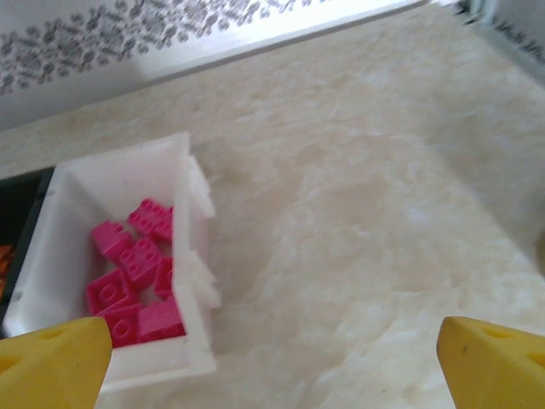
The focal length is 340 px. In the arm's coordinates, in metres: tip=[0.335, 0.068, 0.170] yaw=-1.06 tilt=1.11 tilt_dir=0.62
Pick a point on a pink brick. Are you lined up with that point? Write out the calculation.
Pink brick: at (112, 240)
Spot straight below the gripper: (323, 405)
Offset right in the picture ≈ -0.165 m
Offset up in the picture ≈ 0.122 m
Picture right, in the arm's axes = (cos(yaw), sin(yaw)) = (cos(-1.06), sin(-1.06)) = (0.489, -0.872)
Picture up, in the arm's axes = (-sin(yaw), cos(yaw)) = (0.872, 0.489)
Move = offset right · picture right + offset up · picture up = -0.165 · (0.489, -0.872) + 0.122 · (0.872, 0.489) = (0.026, 0.204) m
New position = tip + move = (0.335, 0.068) + (0.026, 0.204) = (0.361, 0.272) m
Length of the move = √(0.026² + 0.204²) = 0.206 m
Lined up (within 0.02 m)? 0.206 ≥ 0.02, so no
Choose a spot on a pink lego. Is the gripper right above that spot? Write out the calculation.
Pink lego: at (111, 291)
Spot straight below the gripper: (323, 405)
Offset right in the picture ≈ -0.164 m
Offset up in the picture ≈ 0.082 m
Picture right, in the arm's axes = (cos(yaw), sin(yaw)) = (cos(-1.06), sin(-1.06)) = (0.489, -0.872)
Picture up, in the arm's axes = (-sin(yaw), cos(yaw)) = (0.872, 0.489)
Move = offset right · picture right + offset up · picture up = -0.164 · (0.489, -0.872) + 0.082 · (0.872, 0.489) = (-0.009, 0.183) m
New position = tip + move = (0.335, 0.068) + (-0.009, 0.183) = (0.326, 0.251) m
Length of the move = √((-0.009)² + 0.183²) = 0.183 m
Lined up (within 0.02 m)? 0.183 ≥ 0.02, so no
